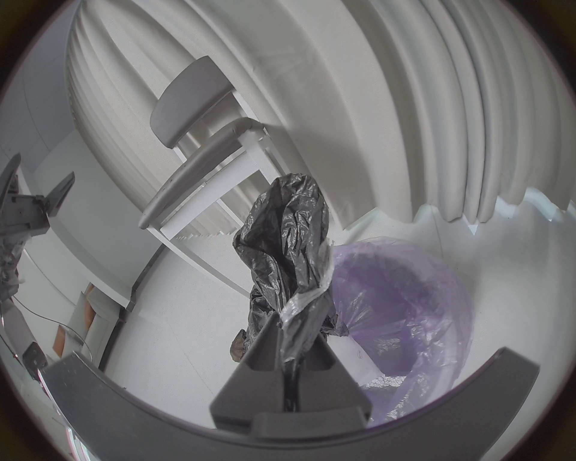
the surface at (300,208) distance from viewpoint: 0.070 metres.
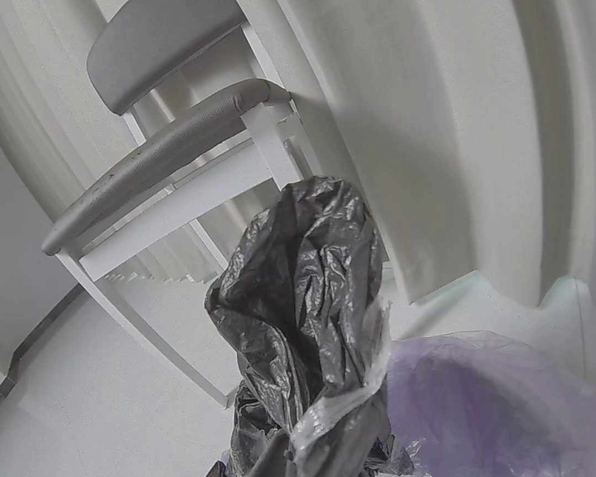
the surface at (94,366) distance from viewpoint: 0.948 metres.
